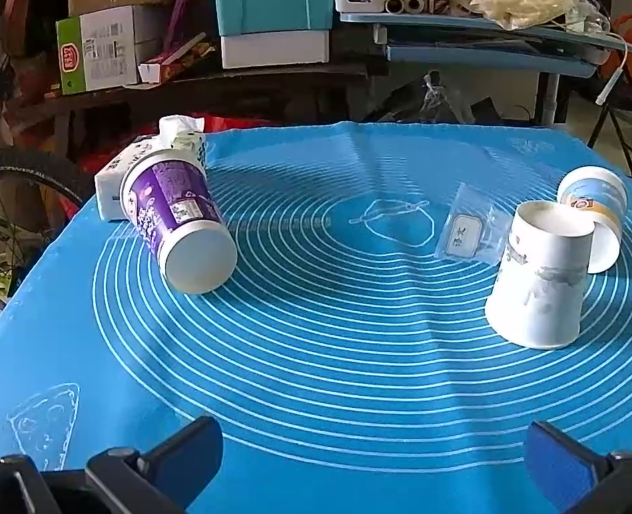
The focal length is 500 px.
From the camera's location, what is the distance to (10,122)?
1.175 meters

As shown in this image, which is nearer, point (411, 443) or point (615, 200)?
point (411, 443)

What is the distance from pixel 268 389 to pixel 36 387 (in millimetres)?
150

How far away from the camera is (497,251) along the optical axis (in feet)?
1.121

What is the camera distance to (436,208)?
45.0cm

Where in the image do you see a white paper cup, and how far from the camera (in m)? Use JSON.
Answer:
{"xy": [543, 277], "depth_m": 0.262}

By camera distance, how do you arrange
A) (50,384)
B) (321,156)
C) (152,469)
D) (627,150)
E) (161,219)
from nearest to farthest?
(152,469), (50,384), (161,219), (321,156), (627,150)

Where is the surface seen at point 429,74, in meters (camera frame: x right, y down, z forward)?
(0.257, -0.436, 1.102)

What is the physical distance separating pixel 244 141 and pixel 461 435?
0.517m

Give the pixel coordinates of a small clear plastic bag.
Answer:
[469,231]

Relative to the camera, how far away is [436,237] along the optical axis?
1.318ft

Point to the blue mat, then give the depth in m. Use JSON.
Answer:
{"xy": [376, 337], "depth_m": 0.296}

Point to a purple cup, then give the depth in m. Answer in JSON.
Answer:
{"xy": [180, 227], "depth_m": 0.322}

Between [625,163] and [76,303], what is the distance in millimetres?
2001

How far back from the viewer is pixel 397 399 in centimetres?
25.0

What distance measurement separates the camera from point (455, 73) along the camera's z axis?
1.263 m

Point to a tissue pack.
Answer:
(112, 186)

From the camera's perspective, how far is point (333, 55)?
1180 millimetres

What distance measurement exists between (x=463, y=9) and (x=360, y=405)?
103.0cm

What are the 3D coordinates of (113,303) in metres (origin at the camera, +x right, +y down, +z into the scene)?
(-0.148, 0.031, 0.342)

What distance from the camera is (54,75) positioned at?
1.156m
